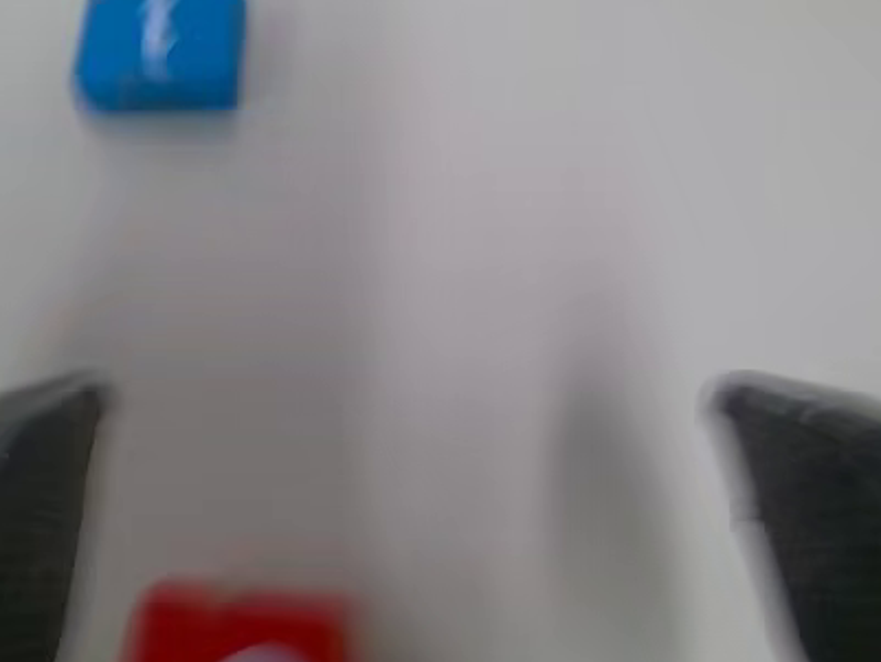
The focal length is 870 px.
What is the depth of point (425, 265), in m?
0.15
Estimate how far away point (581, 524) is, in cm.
12.6
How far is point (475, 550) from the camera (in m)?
0.13
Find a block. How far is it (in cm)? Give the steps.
Pixel: (163, 25)
Edges: (82, 34), (244, 34)
Size in pixels = 244 − 82 = 162 px
Real size ≈ 3.1 cm
Depth = focal length × real size / size in pixels = 870 × 3.1 / 162 = 16.6 cm
